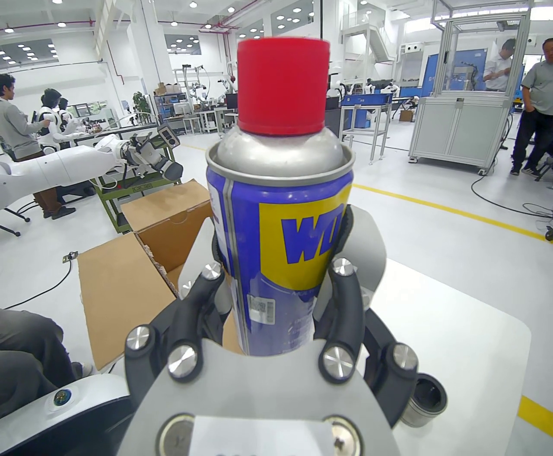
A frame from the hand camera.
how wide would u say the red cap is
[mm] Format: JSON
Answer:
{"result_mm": 30}
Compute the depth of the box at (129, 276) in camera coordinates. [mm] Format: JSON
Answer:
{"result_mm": 354}
